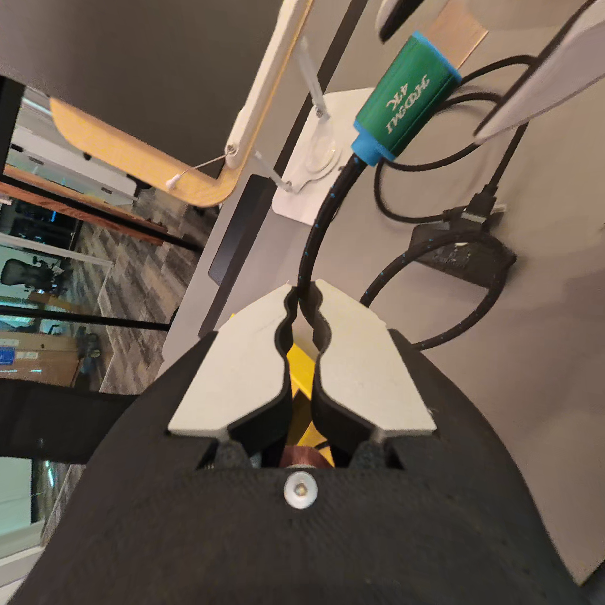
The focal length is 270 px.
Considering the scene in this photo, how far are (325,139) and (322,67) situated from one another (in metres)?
0.18

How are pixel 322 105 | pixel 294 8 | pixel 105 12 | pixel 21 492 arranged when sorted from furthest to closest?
pixel 21 492
pixel 322 105
pixel 105 12
pixel 294 8

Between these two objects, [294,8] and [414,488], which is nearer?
[414,488]

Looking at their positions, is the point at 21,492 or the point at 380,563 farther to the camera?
the point at 21,492

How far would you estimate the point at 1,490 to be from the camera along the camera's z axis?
359.0cm

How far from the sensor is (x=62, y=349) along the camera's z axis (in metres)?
3.10

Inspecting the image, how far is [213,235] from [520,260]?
604 millimetres

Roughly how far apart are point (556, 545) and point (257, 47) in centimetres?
55.6

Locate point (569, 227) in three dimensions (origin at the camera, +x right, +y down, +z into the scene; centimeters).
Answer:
(24.5, -6.8, 24.6)

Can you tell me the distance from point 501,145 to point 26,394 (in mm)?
1268

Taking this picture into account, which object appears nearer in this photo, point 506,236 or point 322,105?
point 506,236

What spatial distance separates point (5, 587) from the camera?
3.13m

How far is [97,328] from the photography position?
3535mm

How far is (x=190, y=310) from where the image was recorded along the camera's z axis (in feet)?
2.20

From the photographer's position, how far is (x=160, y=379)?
0.07 meters

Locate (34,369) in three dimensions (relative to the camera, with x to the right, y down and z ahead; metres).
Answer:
(-2.947, 0.739, 2.900)

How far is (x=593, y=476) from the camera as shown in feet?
0.68

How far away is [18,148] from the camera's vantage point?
2.64 m

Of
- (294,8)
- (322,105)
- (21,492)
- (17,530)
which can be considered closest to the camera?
(294,8)

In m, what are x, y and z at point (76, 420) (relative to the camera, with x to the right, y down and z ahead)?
(-0.785, 0.411, 0.912)

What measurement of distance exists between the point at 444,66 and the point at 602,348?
0.891 feet

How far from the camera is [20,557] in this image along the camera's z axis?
3146 millimetres

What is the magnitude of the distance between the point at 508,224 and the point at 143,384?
2.75 meters
